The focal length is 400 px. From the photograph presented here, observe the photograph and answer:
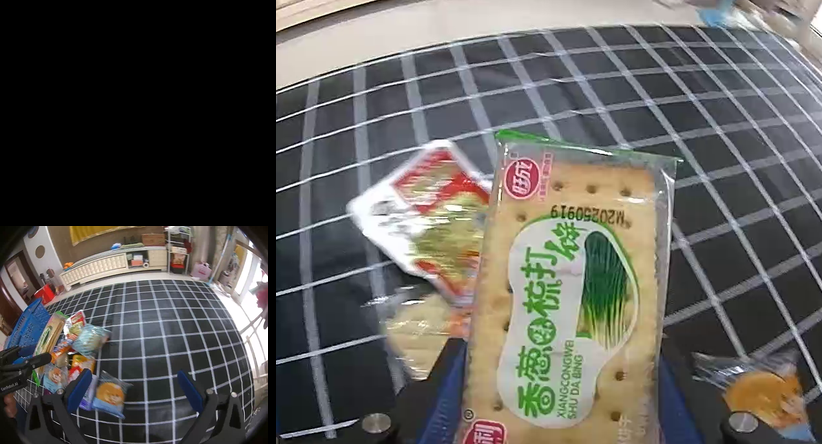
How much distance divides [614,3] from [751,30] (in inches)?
41.92

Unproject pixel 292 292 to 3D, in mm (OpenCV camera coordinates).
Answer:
(-172, 45, 223)

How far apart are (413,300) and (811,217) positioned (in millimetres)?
325

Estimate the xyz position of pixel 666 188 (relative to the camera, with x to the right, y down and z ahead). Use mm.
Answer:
(40, -12, 132)

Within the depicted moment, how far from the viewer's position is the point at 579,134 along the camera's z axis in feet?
1.045

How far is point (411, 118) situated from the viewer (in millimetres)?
317

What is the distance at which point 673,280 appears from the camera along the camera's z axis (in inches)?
9.96

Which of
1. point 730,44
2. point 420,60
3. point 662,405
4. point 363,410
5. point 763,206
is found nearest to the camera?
point 662,405

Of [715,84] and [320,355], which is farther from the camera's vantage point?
[715,84]

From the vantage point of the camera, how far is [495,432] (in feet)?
0.317

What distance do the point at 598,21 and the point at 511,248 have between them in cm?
137.4

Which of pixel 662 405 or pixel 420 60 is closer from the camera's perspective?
pixel 662 405

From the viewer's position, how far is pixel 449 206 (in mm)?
257

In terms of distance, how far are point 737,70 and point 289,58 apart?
1365 mm

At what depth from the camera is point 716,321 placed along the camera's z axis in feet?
0.782

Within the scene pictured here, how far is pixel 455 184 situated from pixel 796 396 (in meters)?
0.258

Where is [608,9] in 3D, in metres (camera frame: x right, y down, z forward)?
(0.220, -0.810, 1.341)

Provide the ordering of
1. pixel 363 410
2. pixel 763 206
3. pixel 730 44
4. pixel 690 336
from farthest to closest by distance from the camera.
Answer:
pixel 730 44 → pixel 763 206 → pixel 690 336 → pixel 363 410

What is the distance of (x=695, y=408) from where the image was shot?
0.080m

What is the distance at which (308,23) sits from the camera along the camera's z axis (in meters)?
1.199

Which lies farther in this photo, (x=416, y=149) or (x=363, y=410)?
(x=416, y=149)

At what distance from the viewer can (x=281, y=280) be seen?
22.7 centimetres

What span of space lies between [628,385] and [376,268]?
0.192 meters
